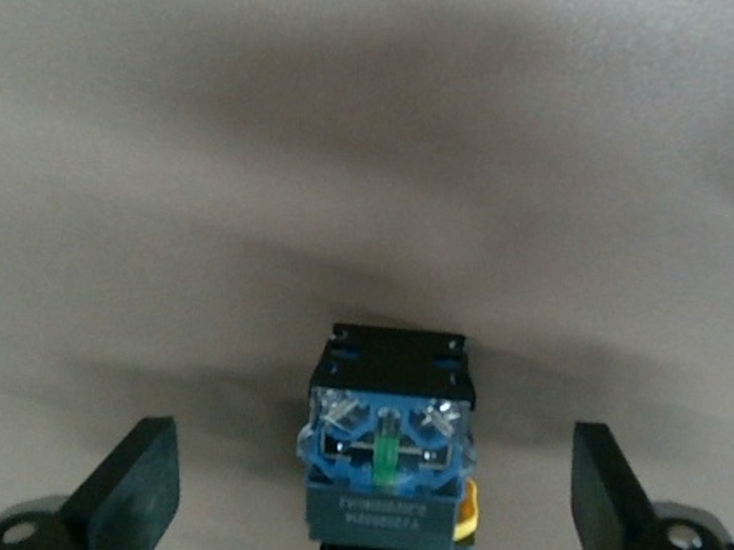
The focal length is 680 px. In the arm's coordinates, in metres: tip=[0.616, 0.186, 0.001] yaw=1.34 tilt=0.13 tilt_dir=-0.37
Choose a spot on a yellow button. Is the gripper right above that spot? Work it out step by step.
Yellow button: at (388, 437)
Going straight down, the gripper lands at: (381, 437)
Gap right in the image: about 0.004 m
Gap up in the image: about 0.014 m
Image right, in the arm's axes = (cos(yaw), sin(yaw)) = (cos(1.34), sin(1.34)) = (0.229, 0.973)
Image up, in the arm's axes = (-sin(yaw), cos(yaw)) = (-0.973, 0.229)
Move = gap right * image right + gap up * image up = 0.004 * (0.229, 0.973) + 0.014 * (-0.973, 0.229) = (-0.013, 0.007) m
Goal = tip + move = (0.616, 0.186) + (-0.013, 0.007) = (0.603, 0.193) m
Length of the move = sqrt((-0.013)^2 + 0.007^2) = 0.015 m
Lined up (within 0.02 m)? 0.015 < 0.02, so yes
